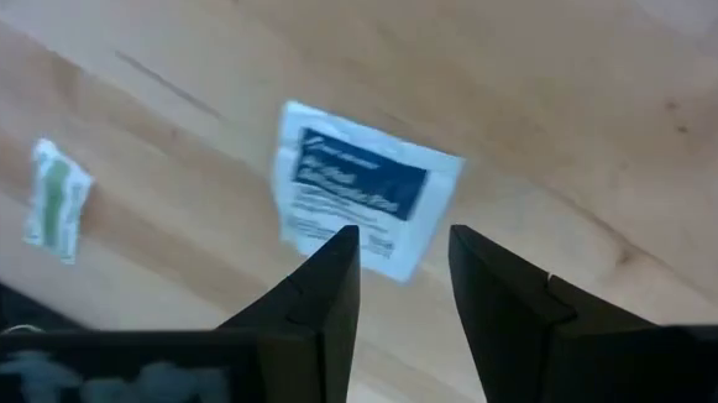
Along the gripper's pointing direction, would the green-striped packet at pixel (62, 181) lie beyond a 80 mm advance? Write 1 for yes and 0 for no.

0

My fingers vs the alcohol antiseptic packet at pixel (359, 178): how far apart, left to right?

left by 1.6 cm

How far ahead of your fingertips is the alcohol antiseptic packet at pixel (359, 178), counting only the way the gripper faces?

around 1.9 cm

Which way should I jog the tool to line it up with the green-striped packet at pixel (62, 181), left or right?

left

